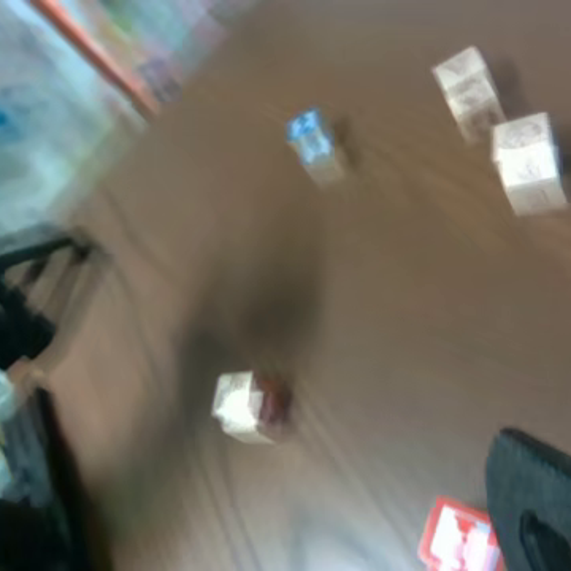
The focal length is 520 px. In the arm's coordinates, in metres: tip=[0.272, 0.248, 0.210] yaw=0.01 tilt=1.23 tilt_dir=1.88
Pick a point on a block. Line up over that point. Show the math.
Block: pixel (527, 159)
Spot straight below the gripper: below the image
Offset right in the image ≈ 0.079 m
Offset up in the image ≈ 0.218 m
Image right, in the arm's axes = (cos(yaw), sin(yaw)) = (cos(0.01), sin(0.01)) = (1.000, 0.010)
Image up, in the arm's axes = (-sin(yaw), cos(yaw)) = (-0.010, 1.000)
Move = offset right · image right + offset up · image up = 0.079 · (1.000, 0.010) + 0.218 · (-0.010, 1.000) = (0.077, 0.219) m
Target = tip + move = (0.272, 0.248) + (0.077, 0.219) = (0.349, 0.467) m
Length of the move = √(0.077² + 0.219²) = 0.232 m
Already lined up (within 0.02 m)? 0.232 ≥ 0.02, so no
